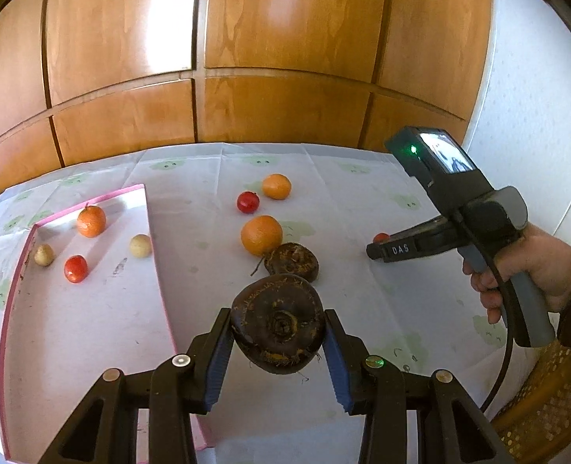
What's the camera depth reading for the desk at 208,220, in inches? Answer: It's 10.9in away.
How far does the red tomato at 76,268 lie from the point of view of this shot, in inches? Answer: 6.6in from the camera.
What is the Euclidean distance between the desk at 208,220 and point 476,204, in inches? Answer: 10.5in
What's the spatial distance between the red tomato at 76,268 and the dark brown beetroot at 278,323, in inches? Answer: That's roughly 8.4in.
